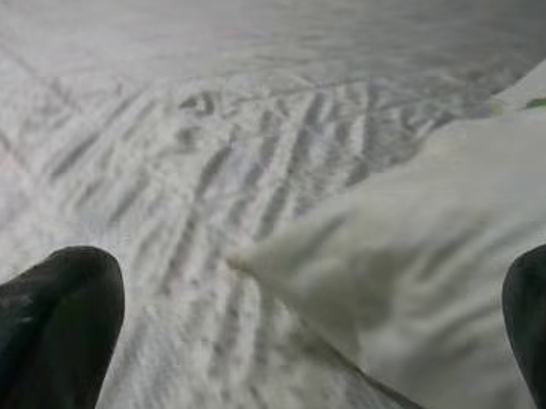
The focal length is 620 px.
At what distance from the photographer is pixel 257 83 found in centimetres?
79.6

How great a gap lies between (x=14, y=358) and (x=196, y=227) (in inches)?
17.01

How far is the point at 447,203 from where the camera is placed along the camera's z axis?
306mm

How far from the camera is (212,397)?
33.9 centimetres

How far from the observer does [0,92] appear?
0.74 metres

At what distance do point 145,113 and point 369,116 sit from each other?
0.26 m

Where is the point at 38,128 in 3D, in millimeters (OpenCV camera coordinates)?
(-246, -79, 651)

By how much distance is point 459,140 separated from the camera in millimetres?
349

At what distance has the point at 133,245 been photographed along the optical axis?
0.47 meters

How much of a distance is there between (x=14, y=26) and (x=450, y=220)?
87.8cm

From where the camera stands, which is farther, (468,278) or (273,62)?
(273,62)

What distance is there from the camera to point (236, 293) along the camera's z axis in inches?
16.64

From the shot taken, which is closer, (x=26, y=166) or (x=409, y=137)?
(x=26, y=166)

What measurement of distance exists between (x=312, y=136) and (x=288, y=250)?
0.34m

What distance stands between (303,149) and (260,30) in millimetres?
432

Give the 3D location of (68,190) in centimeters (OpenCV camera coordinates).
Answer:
(-17.9, -1.2, 54.1)

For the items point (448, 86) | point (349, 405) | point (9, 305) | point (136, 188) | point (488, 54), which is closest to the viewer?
point (9, 305)

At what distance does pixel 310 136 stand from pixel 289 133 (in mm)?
23

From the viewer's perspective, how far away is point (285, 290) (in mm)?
344

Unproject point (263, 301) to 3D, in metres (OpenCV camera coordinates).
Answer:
(-0.006, 0.066, 0.415)

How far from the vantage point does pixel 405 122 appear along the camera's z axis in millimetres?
706

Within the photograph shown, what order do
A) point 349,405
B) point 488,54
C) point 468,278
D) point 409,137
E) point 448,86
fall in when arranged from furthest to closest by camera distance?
point 488,54
point 448,86
point 409,137
point 349,405
point 468,278

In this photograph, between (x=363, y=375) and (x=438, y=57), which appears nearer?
(x=363, y=375)
